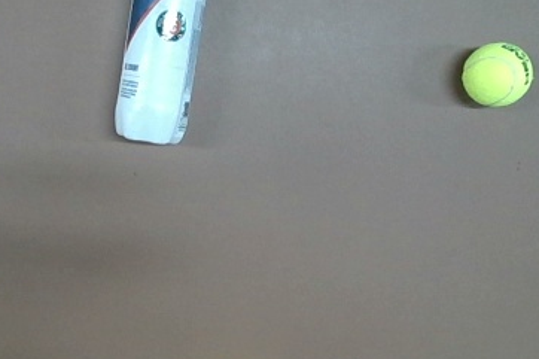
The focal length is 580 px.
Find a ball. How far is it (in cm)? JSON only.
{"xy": [498, 70], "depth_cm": 57.7}
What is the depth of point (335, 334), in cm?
67.2
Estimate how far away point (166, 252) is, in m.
0.654
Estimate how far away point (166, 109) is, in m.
0.569
